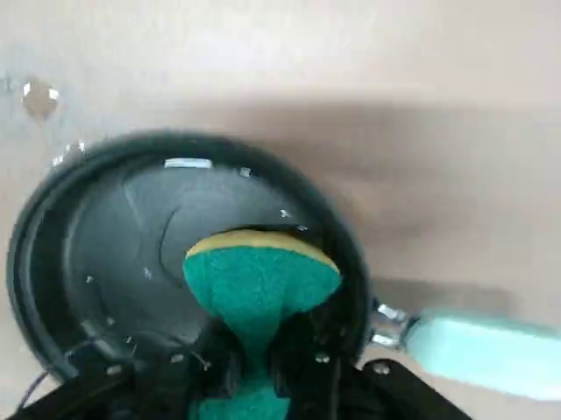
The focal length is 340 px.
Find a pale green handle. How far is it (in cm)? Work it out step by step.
Pixel: (500, 354)
Endpoints: (478, 385), (491, 319)
Span in the image = √((491 − 478)² + (385 − 319)²) = 67 px
Actual span ≈ 2.8 cm
Depth = focal length × actual span ÷ span in the image = 340 × 2.8 ÷ 67 = 14.2 cm
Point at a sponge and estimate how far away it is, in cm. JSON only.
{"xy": [252, 277], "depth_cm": 12.5}
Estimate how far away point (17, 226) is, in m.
0.143
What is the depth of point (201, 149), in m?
0.135
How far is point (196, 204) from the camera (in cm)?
16.2
